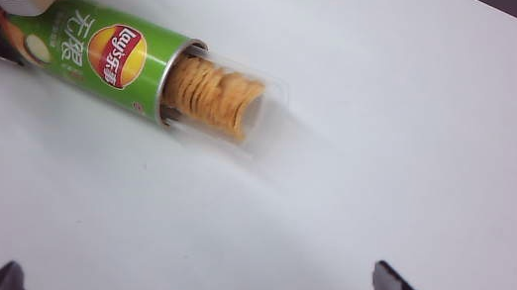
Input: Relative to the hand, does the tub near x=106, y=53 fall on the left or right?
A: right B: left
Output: B
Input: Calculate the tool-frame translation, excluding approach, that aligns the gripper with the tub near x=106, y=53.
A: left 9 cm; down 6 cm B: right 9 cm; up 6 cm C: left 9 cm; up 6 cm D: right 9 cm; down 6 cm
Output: A
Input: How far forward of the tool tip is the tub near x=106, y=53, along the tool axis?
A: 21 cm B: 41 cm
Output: A
